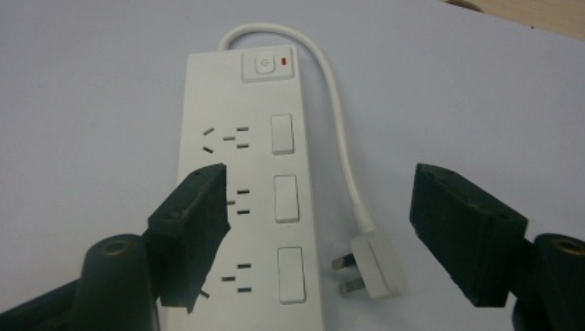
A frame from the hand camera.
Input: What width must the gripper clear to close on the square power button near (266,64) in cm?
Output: 3.7 cm.
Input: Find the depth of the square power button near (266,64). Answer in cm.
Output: 22.2 cm.
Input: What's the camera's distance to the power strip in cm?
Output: 20.3 cm.
